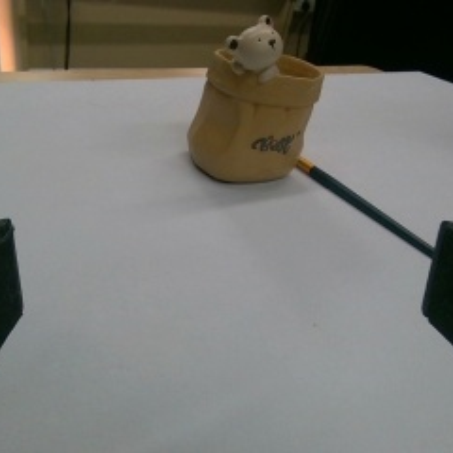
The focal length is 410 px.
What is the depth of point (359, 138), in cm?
40.0
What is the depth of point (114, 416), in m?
0.141
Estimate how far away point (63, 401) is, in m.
0.143
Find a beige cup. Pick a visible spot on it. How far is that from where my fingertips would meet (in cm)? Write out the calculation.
Where the fingertips would meet: pixel (216, 249), depth ≈ 11.2 cm
Beige cup: pixel (253, 114), depth ≈ 25.9 cm
Ahead = object depth - fingertip depth = 25.9 - 11.2 = 14.7 cm
Right of the fingertips ≈ 3.8 cm
Down from the fingertips ≈ -7.7 cm
Total distance = sqrt(ahead^2 + right^2 + down^2) = sqrt(14.7^2 + 3.8^2 + (-7.7)^2) = 17.0 cm
